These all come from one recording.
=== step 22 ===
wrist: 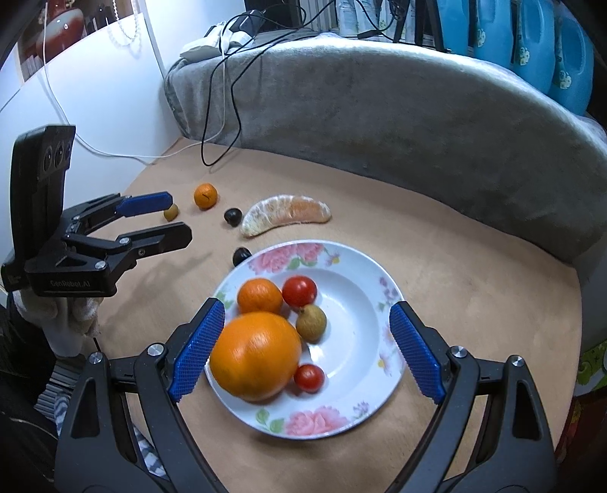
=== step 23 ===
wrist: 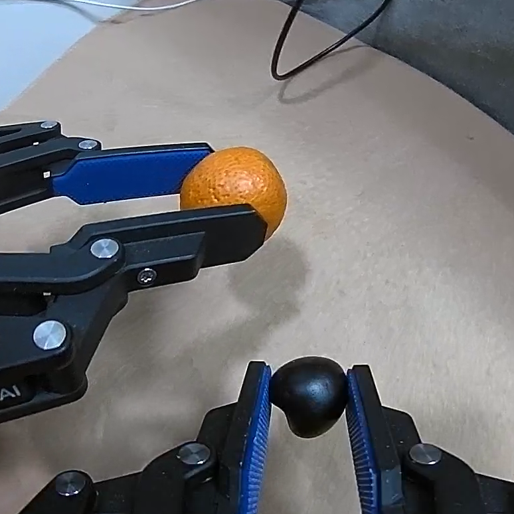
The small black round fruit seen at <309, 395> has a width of 21 millimeters.
